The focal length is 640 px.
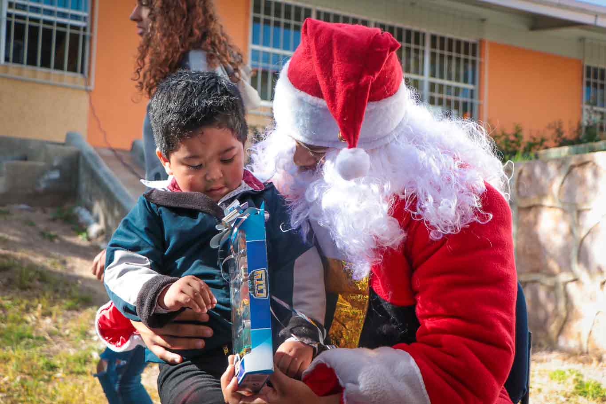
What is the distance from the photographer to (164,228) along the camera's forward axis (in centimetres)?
196

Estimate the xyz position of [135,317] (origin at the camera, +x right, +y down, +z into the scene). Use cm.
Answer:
(-49, 34, 187)

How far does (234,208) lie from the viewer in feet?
5.82

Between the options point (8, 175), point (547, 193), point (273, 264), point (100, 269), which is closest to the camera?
point (273, 264)

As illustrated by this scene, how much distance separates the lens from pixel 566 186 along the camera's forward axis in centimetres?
465

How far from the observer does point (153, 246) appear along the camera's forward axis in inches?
76.3

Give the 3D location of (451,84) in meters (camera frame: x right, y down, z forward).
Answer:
(2.78, -2.20, 11.91)

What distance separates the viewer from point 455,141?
196cm

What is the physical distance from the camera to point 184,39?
3.04 metres

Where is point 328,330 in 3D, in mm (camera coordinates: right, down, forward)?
(80, 402, 1995)

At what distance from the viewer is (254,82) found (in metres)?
10.4

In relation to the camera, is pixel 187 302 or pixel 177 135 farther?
pixel 177 135

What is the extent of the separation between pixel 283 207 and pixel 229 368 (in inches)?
24.0

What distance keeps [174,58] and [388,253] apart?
1690 mm

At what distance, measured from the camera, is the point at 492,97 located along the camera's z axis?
12258 millimetres

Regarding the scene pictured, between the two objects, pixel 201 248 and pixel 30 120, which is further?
pixel 30 120

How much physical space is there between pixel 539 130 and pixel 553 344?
28.4ft

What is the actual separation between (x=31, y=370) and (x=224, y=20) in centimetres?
703

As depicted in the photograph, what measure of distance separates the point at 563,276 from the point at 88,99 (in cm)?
694

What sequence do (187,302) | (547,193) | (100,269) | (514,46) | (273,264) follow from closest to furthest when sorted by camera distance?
(187,302), (273,264), (100,269), (547,193), (514,46)

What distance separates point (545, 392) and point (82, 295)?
364 cm

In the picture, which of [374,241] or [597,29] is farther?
[597,29]

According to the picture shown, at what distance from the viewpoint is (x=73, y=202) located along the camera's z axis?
304 inches
